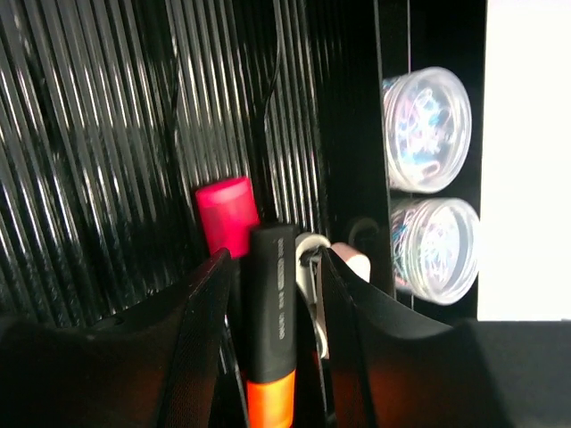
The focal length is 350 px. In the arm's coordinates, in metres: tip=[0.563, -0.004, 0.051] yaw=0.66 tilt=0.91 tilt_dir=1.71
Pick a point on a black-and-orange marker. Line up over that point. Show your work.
Black-and-orange marker: pixel (270, 312)
Going straight down, the gripper lands at: (262, 270)
Error right in the image ≈ 0.005 m
Error up in the image ≈ -0.020 m
Image right, in the arm's axes = (cos(yaw), sin(yaw)) = (cos(0.66), sin(0.66)) = (0.790, 0.613)
Image up, in the arm's axes = (-sin(yaw), cos(yaw)) = (-0.613, 0.790)
Move = error right * image right + error up * image up = 0.005 * (0.790, 0.613) + (-0.020) * (-0.613, 0.790) = (0.016, -0.013) m
Target = tip + move = (0.563, -0.004) + (0.016, -0.013) = (0.579, -0.017) m
Distance to move = sqrt(0.016^2 + (-0.013)^2) = 0.021 m
Lined up already (within 0.02 m)? 0.021 >= 0.02, so no
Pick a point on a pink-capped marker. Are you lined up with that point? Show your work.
Pink-capped marker: pixel (225, 214)
Going straight down, the gripper lands at: (262, 270)
Error right in the image ≈ -0.014 m
Error up in the image ≈ 0.025 m
Image right, in the arm's axes = (cos(yaw), sin(yaw)) = (cos(0.66), sin(0.66)) = (0.790, 0.613)
Image up, in the arm's axes = (-sin(yaw), cos(yaw)) = (-0.613, 0.790)
Move = error right * image right + error up * image up = -0.014 * (0.790, 0.613) + 0.025 * (-0.613, 0.790) = (-0.026, 0.011) m
Target = tip + move = (0.563, -0.004) + (-0.026, 0.011) = (0.537, 0.007) m
Distance to move = sqrt((-0.026)^2 + 0.011^2) = 0.028 m
Lined up (within 0.02 m)? 0.028 >= 0.02, so no
